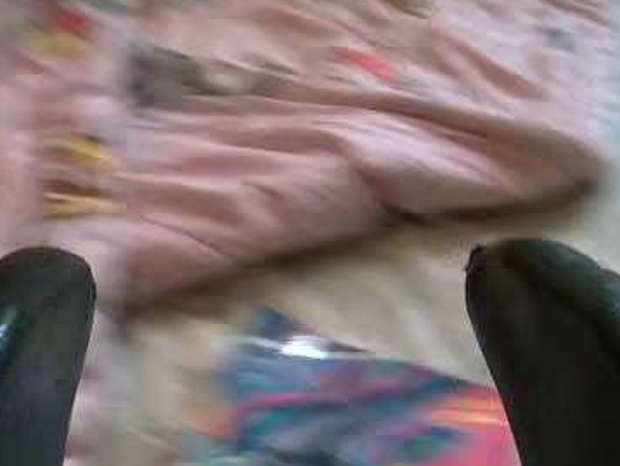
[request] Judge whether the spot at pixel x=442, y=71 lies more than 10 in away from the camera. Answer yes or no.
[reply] yes
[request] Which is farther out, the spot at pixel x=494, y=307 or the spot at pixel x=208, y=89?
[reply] spot at pixel x=208, y=89
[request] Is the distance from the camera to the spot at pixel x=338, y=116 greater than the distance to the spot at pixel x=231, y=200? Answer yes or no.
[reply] yes
